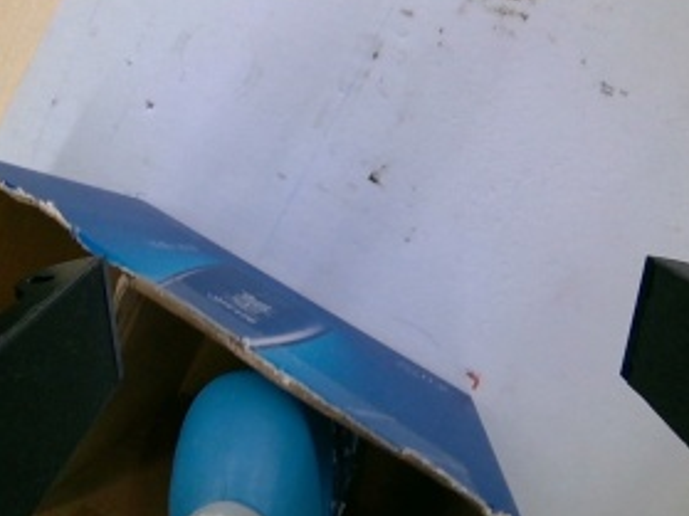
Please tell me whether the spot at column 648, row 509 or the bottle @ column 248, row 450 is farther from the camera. Measured from the camera, the farther of the spot at column 648, row 509 and the bottle @ column 248, row 450 is the spot at column 648, row 509.
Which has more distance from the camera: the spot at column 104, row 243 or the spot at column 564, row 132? Comparing how far the spot at column 564, row 132 and the spot at column 104, row 243 are from the camera, the farther is the spot at column 564, row 132.
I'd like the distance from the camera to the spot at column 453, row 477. The z-distance from the camera to the spot at column 453, row 477 is 16.7 cm.
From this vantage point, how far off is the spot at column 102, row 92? The spot at column 102, row 92 is at a depth of 35.0 cm.
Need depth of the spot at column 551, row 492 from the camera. The camera depth at the spot at column 551, row 492 is 32.0 cm.
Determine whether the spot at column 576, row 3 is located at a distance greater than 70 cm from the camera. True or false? false
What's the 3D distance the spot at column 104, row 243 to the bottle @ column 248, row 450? Between the spot at column 104, row 243 and the bottle @ column 248, row 450, the distance is 8.7 cm.
